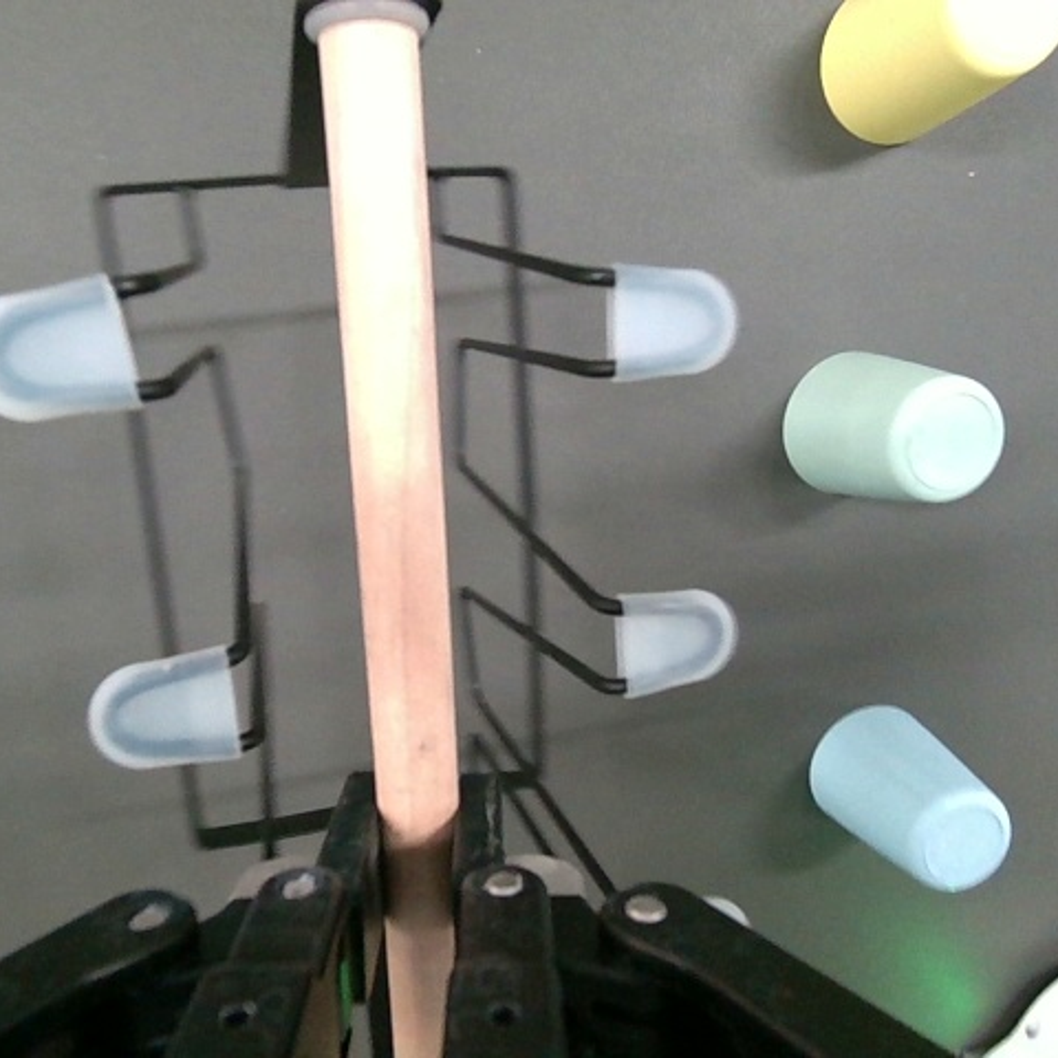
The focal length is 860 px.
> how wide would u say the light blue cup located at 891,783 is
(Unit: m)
I'd say 0.066 meters.
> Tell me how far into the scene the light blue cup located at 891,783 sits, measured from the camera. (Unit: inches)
Estimated at 17.6 inches.
